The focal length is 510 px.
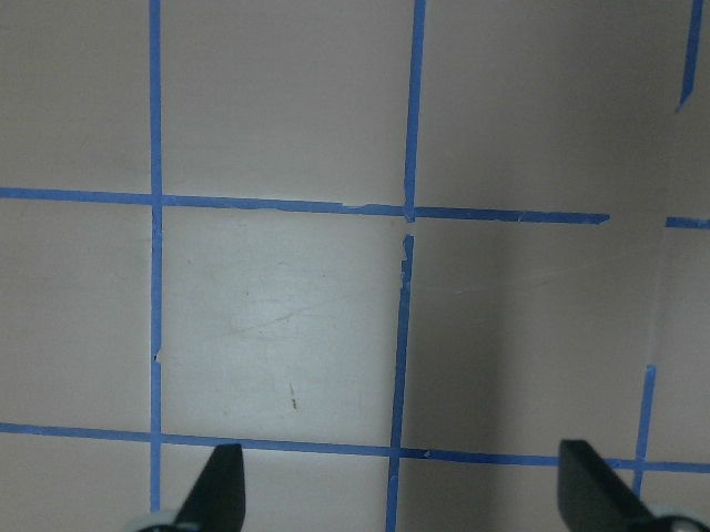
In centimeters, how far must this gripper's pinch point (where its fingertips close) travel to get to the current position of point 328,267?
33.3

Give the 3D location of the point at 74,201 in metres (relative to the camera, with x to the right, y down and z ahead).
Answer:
(-0.269, -0.060, 0.484)

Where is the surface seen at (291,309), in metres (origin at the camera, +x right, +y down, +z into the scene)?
(-0.066, 0.043, 0.492)

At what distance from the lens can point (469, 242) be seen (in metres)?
0.480

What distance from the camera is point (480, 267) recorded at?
0.482 m

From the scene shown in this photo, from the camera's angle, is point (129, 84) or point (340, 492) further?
point (340, 492)

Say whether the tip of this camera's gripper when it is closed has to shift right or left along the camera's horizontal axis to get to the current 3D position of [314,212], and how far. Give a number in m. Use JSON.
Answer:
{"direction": "left", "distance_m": 0.054}

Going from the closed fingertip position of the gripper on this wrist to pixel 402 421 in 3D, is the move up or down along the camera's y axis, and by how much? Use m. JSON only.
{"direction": "down", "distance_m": 0.096}

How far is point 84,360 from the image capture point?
504 mm

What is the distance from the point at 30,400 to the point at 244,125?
348 mm

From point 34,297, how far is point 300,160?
291 millimetres

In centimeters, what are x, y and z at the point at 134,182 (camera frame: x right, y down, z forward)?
(-21.0, -7.7, 48.0)

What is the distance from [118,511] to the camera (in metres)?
0.524

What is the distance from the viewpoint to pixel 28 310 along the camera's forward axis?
498 millimetres

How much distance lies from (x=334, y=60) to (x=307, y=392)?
0.313 meters

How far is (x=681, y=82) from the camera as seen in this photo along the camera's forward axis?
45.6 centimetres

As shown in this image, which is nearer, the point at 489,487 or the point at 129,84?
the point at 129,84

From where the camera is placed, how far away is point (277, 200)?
18.84 inches

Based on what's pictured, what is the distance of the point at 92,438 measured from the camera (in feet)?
1.688

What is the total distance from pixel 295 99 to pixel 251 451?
344 millimetres

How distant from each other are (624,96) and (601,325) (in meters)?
0.210

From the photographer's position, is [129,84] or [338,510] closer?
[129,84]

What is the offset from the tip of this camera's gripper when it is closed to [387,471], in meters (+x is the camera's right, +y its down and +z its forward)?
(0.016, 0.147, 0.350)

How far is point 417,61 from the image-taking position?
1.507ft

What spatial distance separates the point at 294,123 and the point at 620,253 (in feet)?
1.066
